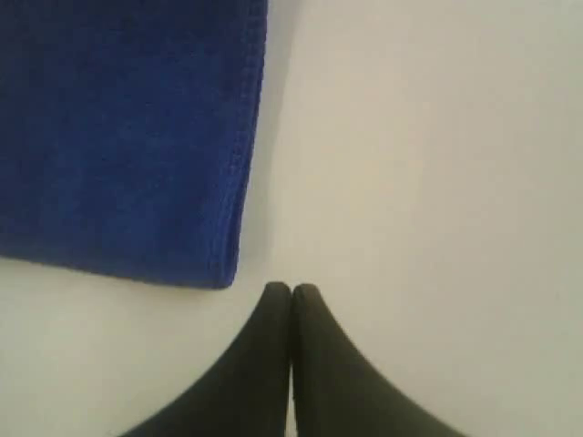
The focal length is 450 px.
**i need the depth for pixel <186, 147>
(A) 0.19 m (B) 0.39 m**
A

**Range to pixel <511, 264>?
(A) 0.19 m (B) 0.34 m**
A

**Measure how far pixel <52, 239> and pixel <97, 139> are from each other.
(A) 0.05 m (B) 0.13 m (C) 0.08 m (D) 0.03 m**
A

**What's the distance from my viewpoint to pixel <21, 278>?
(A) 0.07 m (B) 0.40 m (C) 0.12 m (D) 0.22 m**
D

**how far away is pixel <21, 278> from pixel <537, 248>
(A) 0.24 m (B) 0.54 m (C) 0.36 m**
A

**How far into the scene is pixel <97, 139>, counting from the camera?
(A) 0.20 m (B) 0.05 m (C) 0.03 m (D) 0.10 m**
A

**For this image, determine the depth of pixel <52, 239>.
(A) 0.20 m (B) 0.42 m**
A

